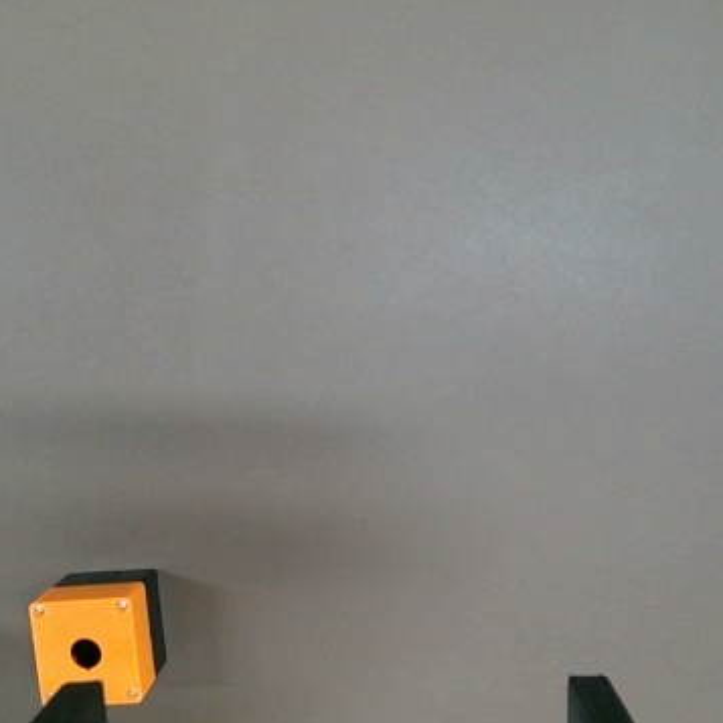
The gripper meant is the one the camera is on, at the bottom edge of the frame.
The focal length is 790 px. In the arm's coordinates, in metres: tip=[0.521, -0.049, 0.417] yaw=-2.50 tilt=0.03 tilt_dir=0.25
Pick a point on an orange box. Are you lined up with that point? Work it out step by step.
Orange box: at (94, 624)
Where the gripper would land: (386, 425)
Offset right in the picture ≈ -0.203 m
Offset up in the picture ≈ -0.130 m
Picture right, in the arm's axes = (cos(yaw), sin(yaw)) = (cos(-2.50), sin(-2.50)) = (-0.801, -0.598)
Picture up, in the arm's axes = (-sin(yaw), cos(yaw)) = (0.598, -0.801)
Move = offset right × picture right + offset up × picture up = -0.203 × (-0.801, -0.598) + (-0.130) × (0.598, -0.801) = (0.085, 0.226) m
Goal = tip + move = (0.521, -0.049) + (0.085, 0.226) = (0.606, 0.177) m
Distance to move = √(0.085² + 0.226²) = 0.241 m
Lined up (within 0.02 m)? 0.241 ≥ 0.02, so no
